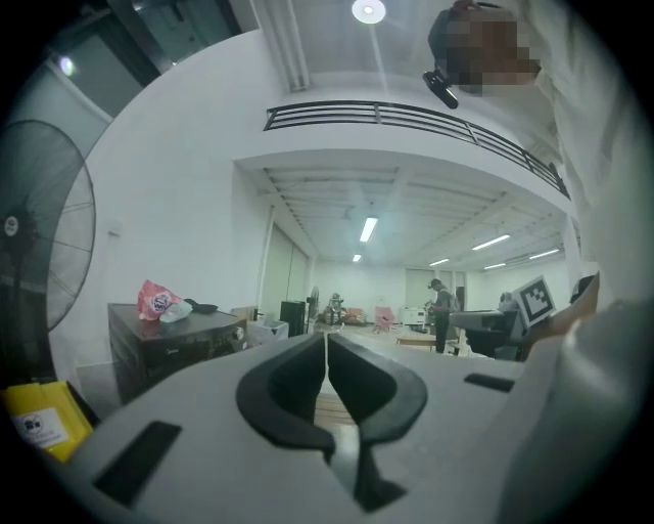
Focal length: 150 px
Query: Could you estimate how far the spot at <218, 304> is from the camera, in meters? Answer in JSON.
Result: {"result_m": 1.49}
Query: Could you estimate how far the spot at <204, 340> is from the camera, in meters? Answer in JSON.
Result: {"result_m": 0.50}
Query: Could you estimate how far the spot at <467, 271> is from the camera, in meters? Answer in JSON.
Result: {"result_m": 5.84}
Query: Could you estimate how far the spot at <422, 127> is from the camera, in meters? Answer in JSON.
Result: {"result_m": 1.48}
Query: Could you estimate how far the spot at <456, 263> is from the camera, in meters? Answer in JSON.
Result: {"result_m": 5.45}
